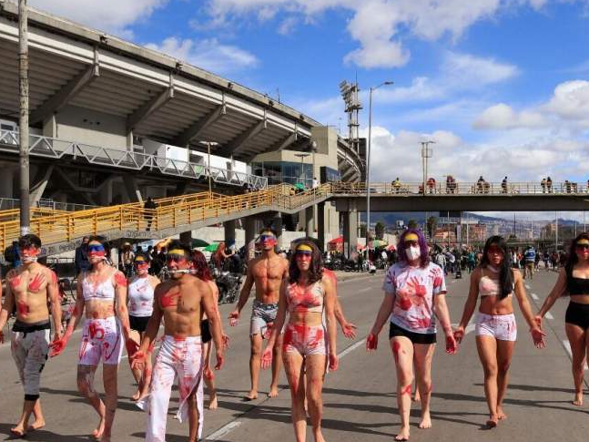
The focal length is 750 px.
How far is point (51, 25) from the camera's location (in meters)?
37.3

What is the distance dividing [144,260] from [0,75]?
33.4 meters

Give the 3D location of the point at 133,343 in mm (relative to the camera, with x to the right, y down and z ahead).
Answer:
(-1429, 1082, 6582)

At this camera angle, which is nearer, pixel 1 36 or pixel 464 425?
pixel 464 425

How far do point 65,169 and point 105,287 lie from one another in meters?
39.8

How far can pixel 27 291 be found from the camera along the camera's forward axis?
6.88 m

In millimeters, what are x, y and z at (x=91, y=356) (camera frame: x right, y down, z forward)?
(-1773, 1184, 6469)

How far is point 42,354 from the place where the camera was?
6.74 m

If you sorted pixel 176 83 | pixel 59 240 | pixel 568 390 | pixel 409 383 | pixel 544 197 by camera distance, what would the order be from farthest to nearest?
pixel 544 197, pixel 176 83, pixel 59 240, pixel 568 390, pixel 409 383

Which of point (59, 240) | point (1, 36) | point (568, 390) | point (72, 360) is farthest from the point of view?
point (1, 36)

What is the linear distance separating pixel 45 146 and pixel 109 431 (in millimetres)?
36026

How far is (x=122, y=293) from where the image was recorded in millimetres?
6734

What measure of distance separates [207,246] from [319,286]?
3712 centimetres

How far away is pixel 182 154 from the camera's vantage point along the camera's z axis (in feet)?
172

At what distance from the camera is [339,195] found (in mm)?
60053

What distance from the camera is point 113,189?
5041 centimetres

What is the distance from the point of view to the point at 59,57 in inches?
1541

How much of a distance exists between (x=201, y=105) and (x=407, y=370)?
4633 centimetres

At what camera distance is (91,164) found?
143 feet

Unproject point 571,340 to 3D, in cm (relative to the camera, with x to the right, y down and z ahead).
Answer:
(283, 122, 771)

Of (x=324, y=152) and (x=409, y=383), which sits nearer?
(x=409, y=383)

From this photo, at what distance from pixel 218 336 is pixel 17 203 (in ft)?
118

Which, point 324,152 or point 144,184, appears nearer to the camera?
point 144,184
